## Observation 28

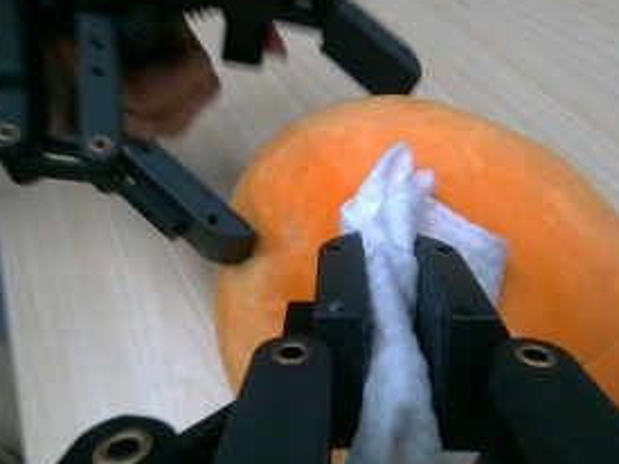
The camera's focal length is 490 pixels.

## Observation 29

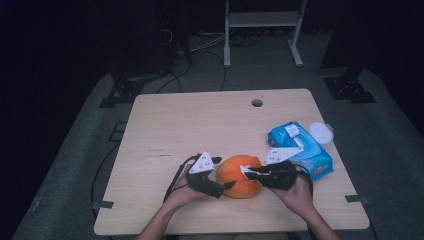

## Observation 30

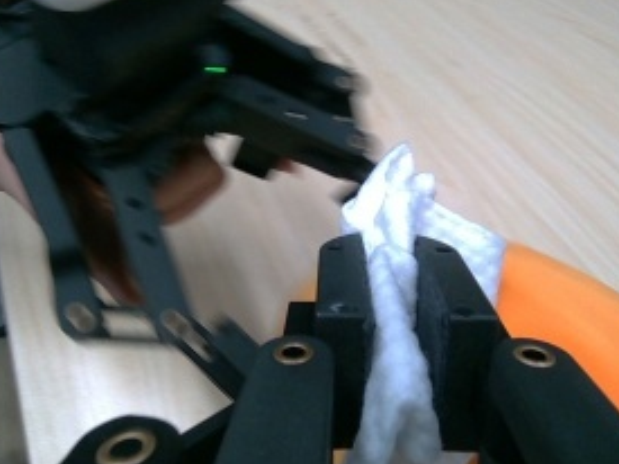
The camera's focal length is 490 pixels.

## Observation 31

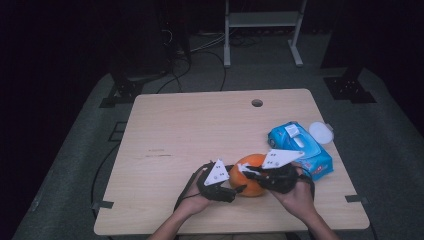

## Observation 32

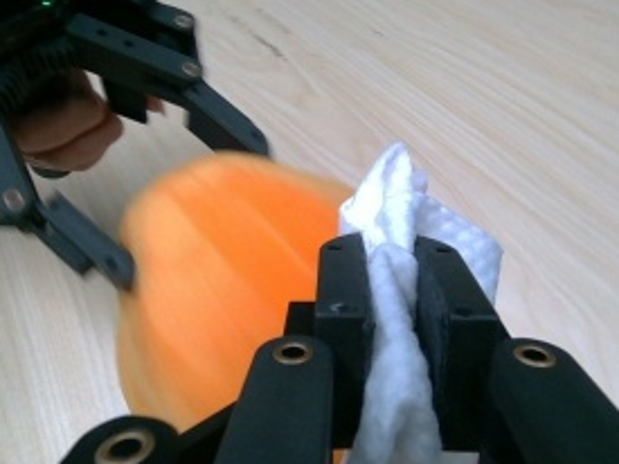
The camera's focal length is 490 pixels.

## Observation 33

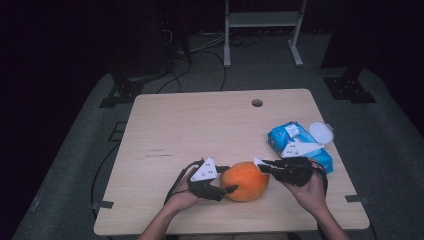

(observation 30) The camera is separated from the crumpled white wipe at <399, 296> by 4 in.
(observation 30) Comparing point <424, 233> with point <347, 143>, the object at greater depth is point <347, 143>.
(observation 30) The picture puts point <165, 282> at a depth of 5 in.
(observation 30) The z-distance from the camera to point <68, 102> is 5 in.
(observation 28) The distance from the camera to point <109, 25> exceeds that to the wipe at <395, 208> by 2 in.
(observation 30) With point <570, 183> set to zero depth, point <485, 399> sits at -9 in.
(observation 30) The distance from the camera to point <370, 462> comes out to 3 in.
